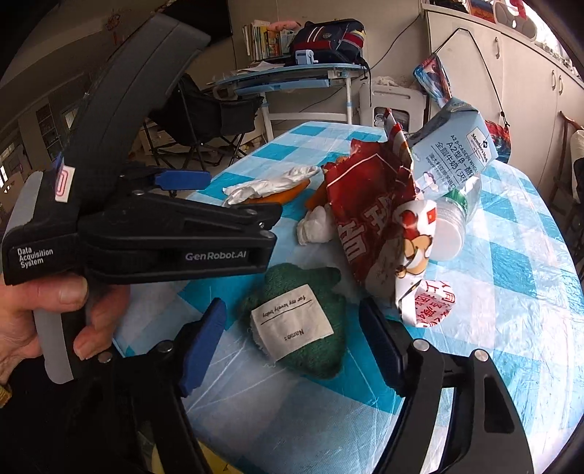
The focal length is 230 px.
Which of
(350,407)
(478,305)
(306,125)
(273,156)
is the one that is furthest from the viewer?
(306,125)

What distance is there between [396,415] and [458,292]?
9.6 centimetres

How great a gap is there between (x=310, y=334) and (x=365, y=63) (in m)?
1.219

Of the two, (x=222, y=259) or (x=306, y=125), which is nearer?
(x=222, y=259)

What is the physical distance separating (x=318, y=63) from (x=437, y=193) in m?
0.965

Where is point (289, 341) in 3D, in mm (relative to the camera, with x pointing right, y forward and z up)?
(-1, 101, -46)

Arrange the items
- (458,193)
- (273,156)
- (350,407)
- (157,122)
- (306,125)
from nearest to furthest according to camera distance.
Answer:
(350,407) < (458,193) < (273,156) < (306,125) < (157,122)

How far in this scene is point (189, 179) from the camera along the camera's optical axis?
0.179 metres

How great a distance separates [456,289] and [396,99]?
117.5 centimetres

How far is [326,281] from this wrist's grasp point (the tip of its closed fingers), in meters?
0.024

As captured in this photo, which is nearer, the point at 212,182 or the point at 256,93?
the point at 212,182

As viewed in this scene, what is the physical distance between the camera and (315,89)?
1.226 meters

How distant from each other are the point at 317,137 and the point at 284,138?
6.1cm

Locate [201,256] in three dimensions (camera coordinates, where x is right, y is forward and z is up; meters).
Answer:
(-0.036, 0.083, -0.005)

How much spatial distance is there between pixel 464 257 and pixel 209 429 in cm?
21.5

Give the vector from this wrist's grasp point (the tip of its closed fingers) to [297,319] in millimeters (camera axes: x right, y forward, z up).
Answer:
(1, -23, -1)

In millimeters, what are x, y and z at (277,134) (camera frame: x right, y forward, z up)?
(-109, 1594, 852)

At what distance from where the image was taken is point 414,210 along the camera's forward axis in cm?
8.3

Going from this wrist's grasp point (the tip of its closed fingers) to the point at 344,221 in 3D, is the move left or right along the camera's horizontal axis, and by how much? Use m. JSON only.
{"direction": "right", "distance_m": 0.036}

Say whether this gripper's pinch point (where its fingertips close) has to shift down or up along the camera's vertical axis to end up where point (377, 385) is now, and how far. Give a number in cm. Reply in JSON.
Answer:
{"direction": "down", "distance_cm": 3.8}

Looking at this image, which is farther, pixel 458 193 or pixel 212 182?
pixel 212 182

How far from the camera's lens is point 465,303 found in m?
0.118

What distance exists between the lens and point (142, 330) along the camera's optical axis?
0.424ft

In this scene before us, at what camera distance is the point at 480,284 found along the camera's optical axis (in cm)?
12.4

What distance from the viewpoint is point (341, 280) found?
150 millimetres

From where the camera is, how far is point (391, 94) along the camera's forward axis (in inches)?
34.84

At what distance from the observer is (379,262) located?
0.399 ft
